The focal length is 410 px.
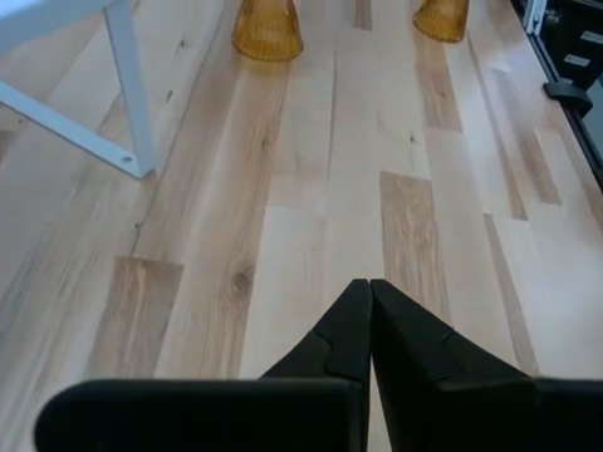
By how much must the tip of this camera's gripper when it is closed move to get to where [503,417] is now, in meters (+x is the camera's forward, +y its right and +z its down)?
(-0.071, 0.000, -0.002)

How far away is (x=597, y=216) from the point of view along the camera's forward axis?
35.8 cm

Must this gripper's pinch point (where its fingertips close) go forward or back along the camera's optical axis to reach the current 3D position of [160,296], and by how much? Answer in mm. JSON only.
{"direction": "forward", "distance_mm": 144}

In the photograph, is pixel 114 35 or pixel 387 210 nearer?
pixel 114 35

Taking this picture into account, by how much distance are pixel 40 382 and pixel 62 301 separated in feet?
0.145

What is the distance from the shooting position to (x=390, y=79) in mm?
428

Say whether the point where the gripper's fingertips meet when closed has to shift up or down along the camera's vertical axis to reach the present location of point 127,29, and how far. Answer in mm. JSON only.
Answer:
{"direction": "up", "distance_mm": 119}

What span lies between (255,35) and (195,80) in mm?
79

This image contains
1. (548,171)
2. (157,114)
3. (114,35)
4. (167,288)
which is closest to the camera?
(114,35)

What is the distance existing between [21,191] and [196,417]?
297mm

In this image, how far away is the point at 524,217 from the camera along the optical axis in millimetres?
342

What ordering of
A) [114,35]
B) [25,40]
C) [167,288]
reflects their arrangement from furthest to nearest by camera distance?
[167,288], [114,35], [25,40]

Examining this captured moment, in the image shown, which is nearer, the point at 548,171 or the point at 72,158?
the point at 72,158

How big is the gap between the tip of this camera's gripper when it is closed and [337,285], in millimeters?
169

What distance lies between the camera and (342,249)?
0.294 metres

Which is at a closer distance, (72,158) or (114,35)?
(114,35)

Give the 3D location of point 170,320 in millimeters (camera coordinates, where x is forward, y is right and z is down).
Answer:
(244, -76, 56)

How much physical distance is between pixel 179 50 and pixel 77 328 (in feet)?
0.887

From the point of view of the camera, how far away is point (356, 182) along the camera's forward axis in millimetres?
332

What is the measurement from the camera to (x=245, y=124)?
348 millimetres

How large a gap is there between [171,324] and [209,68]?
246 millimetres

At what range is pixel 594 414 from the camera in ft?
0.109

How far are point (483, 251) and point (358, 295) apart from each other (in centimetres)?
25.7

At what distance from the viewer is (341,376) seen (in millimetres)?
58

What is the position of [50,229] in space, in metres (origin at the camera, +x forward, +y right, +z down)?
(0.264, -0.155, 0.002)

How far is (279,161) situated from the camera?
1.088 feet

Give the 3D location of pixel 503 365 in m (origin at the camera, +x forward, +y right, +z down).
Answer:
(0.060, 0.031, 0.022)
